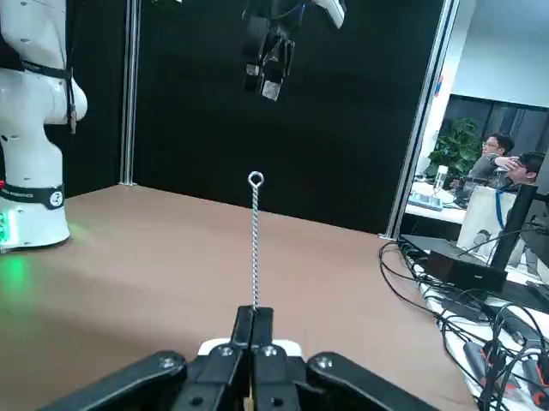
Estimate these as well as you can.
<question>Tell me which of the point at (252, 262) and the point at (365, 22) is more distant from the lens.</question>
<answer>The point at (365, 22).</answer>
<question>How far is it from the point at (424, 341) over to the point at (25, 297)?</question>
<answer>779 millimeters.</answer>
<question>camera to the point at (239, 343) distance pls</question>
<answer>116 millimeters.</answer>
<question>What's the camera's distance to the point at (25, 297)?</question>
<answer>605 millimeters.</answer>
<question>How do the point at (424, 341) and the point at (90, 235) compare, which is closer to the camera?</question>
<answer>The point at (424, 341).</answer>
